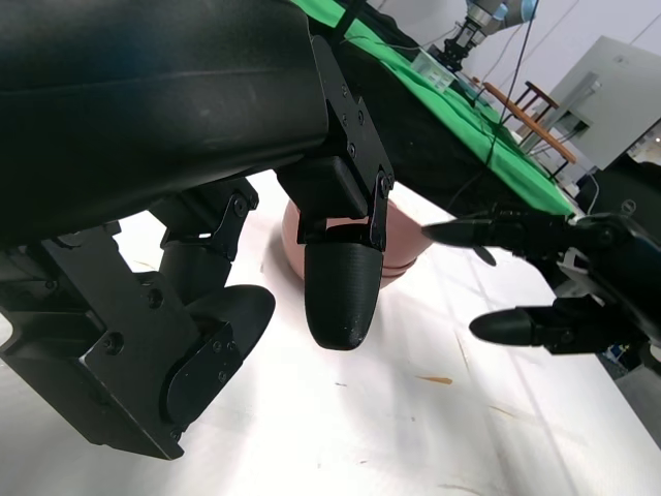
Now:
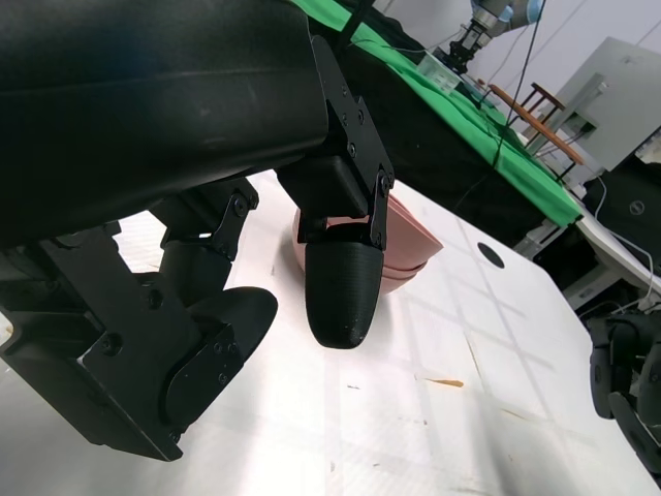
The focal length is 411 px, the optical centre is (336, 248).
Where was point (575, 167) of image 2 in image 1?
[568, 166]
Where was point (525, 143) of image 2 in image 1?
[519, 141]
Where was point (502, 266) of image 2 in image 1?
[494, 264]
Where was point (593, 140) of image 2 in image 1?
[586, 138]
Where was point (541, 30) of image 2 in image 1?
[534, 30]
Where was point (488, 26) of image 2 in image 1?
[482, 24]
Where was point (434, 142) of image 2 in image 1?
[427, 139]
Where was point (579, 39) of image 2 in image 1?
[573, 38]
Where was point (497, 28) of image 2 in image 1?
[491, 26]
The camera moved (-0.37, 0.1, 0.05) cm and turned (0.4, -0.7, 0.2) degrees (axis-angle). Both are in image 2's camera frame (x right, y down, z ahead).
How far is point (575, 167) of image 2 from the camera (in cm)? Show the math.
Same point in image 1: (568, 166)
Lens distortion: small
Corrected for the turn = (568, 166) rotated by (-0.4, 0.7, -0.2) degrees = (574, 168)
Parallax in x = 574 − 575 = -1 px, too small to triangulate
Depth by eye ≈ 182.1 cm
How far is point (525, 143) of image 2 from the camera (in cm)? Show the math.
Same point in image 1: (519, 141)
Lens distortion: small
Corrected for the turn = (519, 141) rotated by (-0.4, 0.7, -0.2) degrees = (524, 143)
Parallax in x = 524 − 525 = -1 px, too small to triangulate
Depth by eye ≈ 158.0 cm
